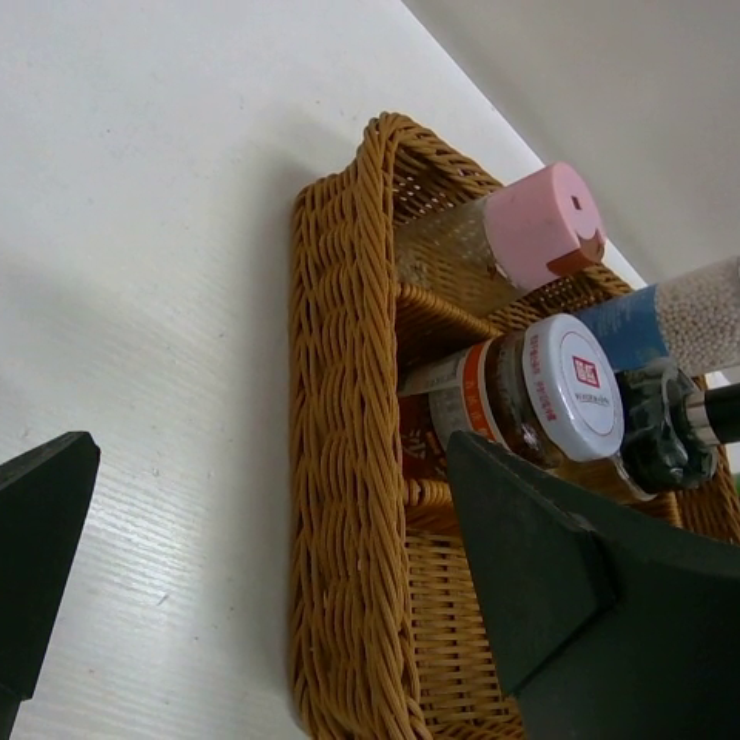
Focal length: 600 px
need to line the fingers up with the white-lidded jar seen at (719, 316), which way, left or right? Tell me briefly.
Confirmed: right.
How far do I shift left or right to line up with the pink-lidded jar seen at (481, 253) (cm)? Tell me briefly.
Best guess: 9.1 cm right.
Do you know how far the fingertips are from the wicker tray seen at (389, 659) (cm)? Tell me briefly.
9.2 cm.
How far in front of the end effector tip, along its axis, is the white-lidded jar seen at (719, 316) (cm)? Tell me briefly.
Something like 14.3 cm.
Forward gap along the approach axis between gripper tips and the pink-lidded jar seen at (481, 253) (cm)? Tell me briefly.
That'd be 13.0 cm.
